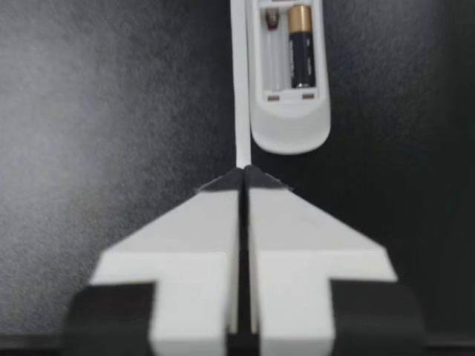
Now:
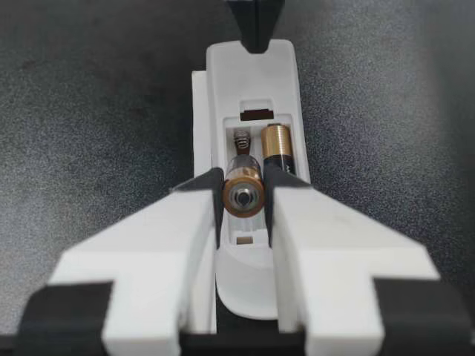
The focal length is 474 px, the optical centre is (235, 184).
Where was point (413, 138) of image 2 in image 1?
[412, 13]
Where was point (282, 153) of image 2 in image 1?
[304, 30]
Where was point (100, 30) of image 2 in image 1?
out of view
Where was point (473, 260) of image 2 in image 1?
[443, 114]
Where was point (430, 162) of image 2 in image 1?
[422, 34]
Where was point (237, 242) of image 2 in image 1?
[268, 99]
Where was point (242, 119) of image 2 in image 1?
[272, 0]
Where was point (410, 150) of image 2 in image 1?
[408, 24]
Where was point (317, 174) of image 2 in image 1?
[330, 45]
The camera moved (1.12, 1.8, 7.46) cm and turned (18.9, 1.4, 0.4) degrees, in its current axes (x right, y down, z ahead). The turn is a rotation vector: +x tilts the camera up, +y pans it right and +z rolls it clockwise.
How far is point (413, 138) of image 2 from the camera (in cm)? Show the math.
Match in image 1: (412, 13)
Lens distortion: small
Corrected for the turn = (412, 13) rotated by (-18.9, -1.4, -0.4) degrees = (388, 176)
Shift in y = 176 - 138 = 38 px
Pixels from centre = 176 - 184 = -8 px
Depth = (focal length * move down - pixels from centre * move ahead) / shift = (474 * 1.8 - (-8) * 7.46) / 38 = (853.2 - (-59.68)) / 38 = 912.88 / 38 = 24.0 cm
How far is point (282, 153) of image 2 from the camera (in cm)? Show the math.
Match in image 1: (304, 30)
Lens distortion: small
Corrected for the turn = (304, 30) rotated by (-18.9, -1.4, -0.4) degrees = (289, 191)
Shift in y = 191 - 153 = 38 px
Pixels from centre = 191 - 184 = 7 px
Depth = (focal length * move down - pixels from centre * move ahead) / shift = (474 * 1.8 - 7 * 7.46) / 38 = (853.2 - 52.22) / 38 = 800.98 / 38 = 21.1 cm
